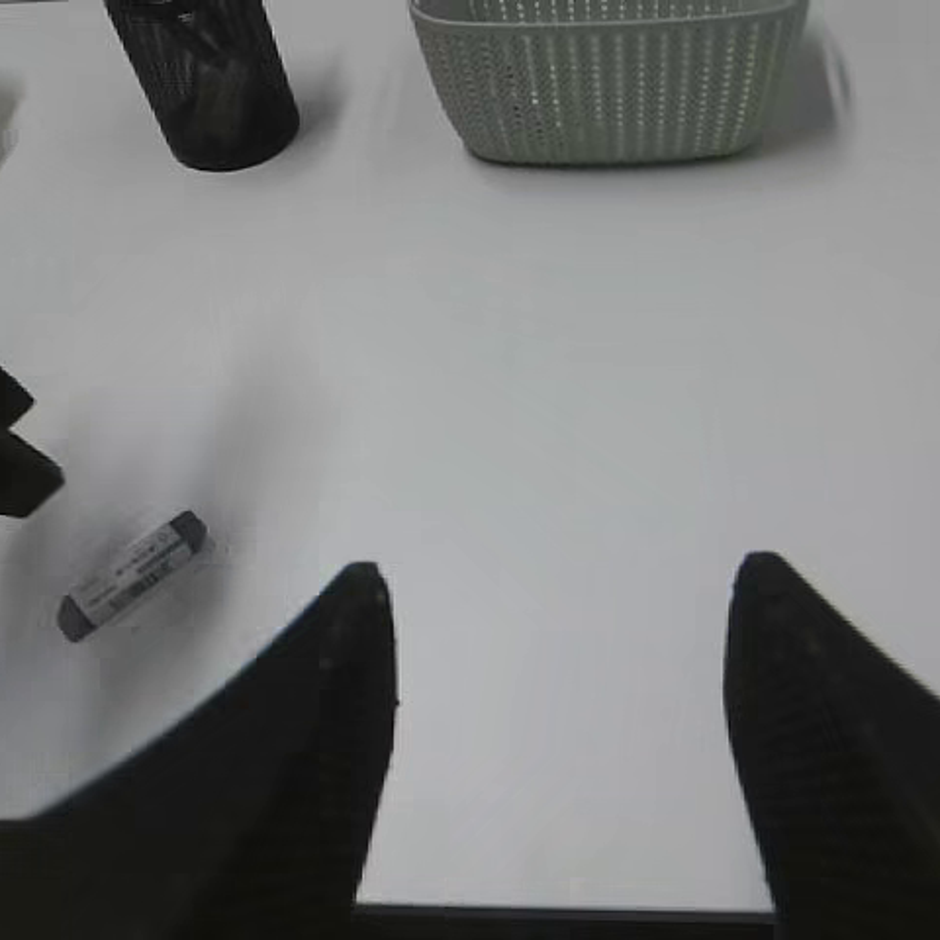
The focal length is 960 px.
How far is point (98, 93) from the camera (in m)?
0.592
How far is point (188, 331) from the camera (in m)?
0.464
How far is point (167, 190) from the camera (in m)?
0.531
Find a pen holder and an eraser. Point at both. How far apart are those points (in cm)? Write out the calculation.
Pen holder: pixel (204, 81), depth ≈ 50.5 cm
Eraser: pixel (132, 572), depth ≈ 37.5 cm
Offset across the image ≈ 23.9 cm
Depth offset = 50.5 - 37.5 = 13.0 cm
Straight-line distance = √(offset across the image² + depth offset²) = √(23.9² + 13.0²) = 27.2 cm
